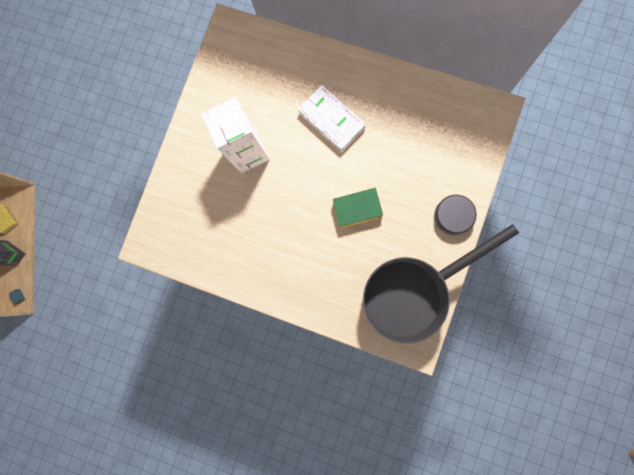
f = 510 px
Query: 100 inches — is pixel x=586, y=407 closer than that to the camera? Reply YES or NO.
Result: YES
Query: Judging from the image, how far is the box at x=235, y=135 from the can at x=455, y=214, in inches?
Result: 18.9 inches
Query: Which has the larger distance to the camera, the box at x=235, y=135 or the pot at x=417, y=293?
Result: The pot
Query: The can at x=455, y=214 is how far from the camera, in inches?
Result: 42.0 inches
